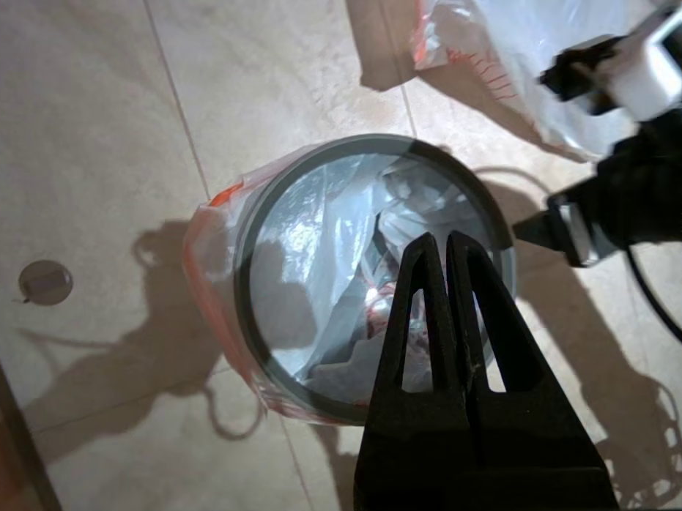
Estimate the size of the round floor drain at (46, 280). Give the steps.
Real size ≈ 6.0 cm
Edge pixels: (46, 259), (46, 305)
Apparent size = 305 - 259 = 46 px
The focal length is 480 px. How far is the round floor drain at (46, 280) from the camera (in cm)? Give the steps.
Distance from the camera = focal length · real size / apparent size = 480 · 6.0 / 46 = 62.6 cm
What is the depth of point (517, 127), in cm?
74.6
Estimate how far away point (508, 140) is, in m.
0.746
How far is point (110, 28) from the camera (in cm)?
62.4
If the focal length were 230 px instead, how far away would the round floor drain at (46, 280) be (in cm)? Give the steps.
Distance from the camera = focal length · real size / apparent size = 230 · 6.0 / 46 = 30.0 cm
